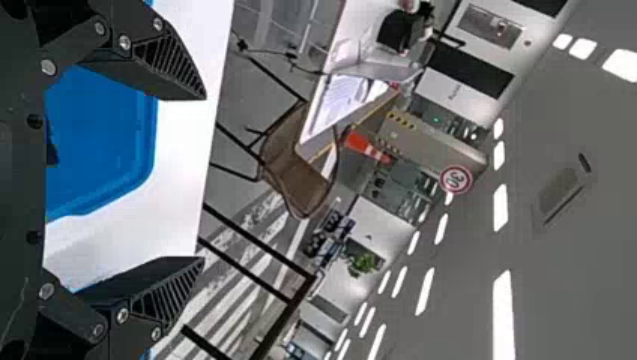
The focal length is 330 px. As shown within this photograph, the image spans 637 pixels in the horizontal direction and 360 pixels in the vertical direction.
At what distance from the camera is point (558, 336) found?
8.386 feet

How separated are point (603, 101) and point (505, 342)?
10.491 ft

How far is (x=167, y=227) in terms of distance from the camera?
22.33 inches

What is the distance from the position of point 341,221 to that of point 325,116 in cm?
834.8

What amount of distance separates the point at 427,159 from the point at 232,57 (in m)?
7.181

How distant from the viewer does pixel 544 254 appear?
3349mm

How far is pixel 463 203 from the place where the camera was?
757.7 cm

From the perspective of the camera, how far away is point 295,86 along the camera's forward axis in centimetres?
258.1

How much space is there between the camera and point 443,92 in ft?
30.916

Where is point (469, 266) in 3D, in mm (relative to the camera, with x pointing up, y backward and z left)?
(-1368, -5042, -2347)

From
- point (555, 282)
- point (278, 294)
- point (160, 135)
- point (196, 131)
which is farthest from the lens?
point (555, 282)

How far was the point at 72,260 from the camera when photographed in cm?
41.2

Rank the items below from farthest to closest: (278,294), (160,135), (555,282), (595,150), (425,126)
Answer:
(425,126)
(595,150)
(555,282)
(278,294)
(160,135)

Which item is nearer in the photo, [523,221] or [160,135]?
[160,135]

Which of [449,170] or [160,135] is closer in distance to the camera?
[160,135]

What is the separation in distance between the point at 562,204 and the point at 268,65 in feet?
11.255

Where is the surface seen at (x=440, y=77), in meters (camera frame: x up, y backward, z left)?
(2.919, -9.279, -3.496)

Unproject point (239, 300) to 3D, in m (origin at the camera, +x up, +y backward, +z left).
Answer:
(-1.809, -4.791, 1.171)

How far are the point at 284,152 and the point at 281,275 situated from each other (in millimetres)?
5240

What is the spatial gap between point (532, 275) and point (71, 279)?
3944 millimetres

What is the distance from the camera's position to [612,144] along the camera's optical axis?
329.8 cm

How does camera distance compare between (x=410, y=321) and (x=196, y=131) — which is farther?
(x=410, y=321)

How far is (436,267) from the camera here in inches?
262.84
